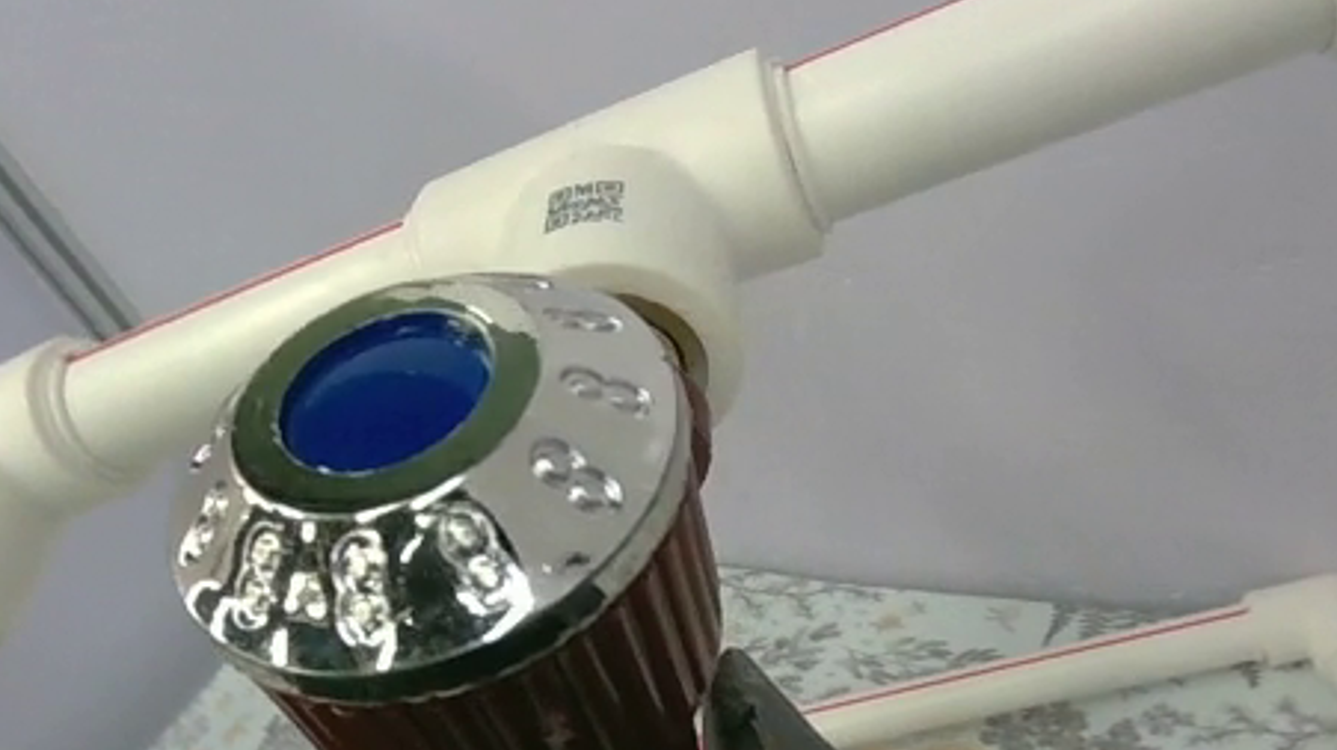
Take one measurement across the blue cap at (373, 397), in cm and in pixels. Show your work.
Actual size ≈ 1.7 cm
Endpoints: (283, 443), (484, 342)
Apparent size = √((484 − 283)² + (443 − 342)²) = 225 px
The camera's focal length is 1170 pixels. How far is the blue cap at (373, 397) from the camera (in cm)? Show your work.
Distance = focal length × actual size ÷ apparent size = 1170 × 1.7 ÷ 225 = 8.8 cm
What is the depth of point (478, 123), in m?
0.565
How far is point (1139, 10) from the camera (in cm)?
15.3
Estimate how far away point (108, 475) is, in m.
0.225
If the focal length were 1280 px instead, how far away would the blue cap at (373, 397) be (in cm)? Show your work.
Distance = focal length × actual size ÷ apparent size = 1280 × 1.7 ÷ 225 = 9.7 cm
